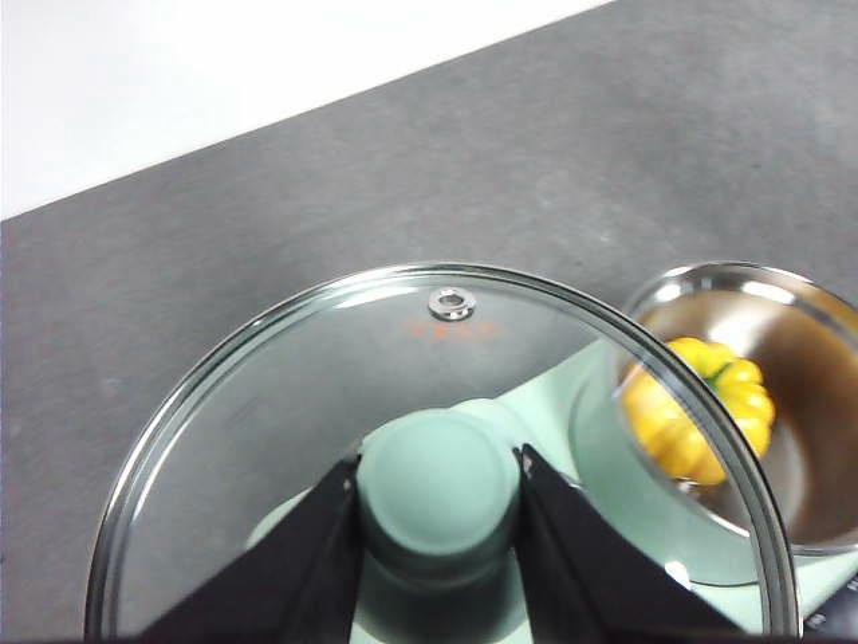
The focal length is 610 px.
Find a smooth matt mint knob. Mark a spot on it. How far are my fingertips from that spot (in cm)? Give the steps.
Where the fingertips would meet: at (443, 469), depth ≈ 12.3 cm
Smooth matt mint knob: at (436, 475), depth ≈ 10.3 cm
Ahead = object depth − fingertip depth = 10.3 − 12.3 = -2.0 cm
Right of the fingertips ≈ -0.1 cm
Down from the fingertips ≈ -0.4 cm
Straight-line distance = √(ahead² + right² + down²) = √((-2.0)² + (-0.1)² + (-0.4)²) = 2.0 cm
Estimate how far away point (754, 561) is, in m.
0.14
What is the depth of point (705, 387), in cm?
15.7
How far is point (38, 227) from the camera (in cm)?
51.5
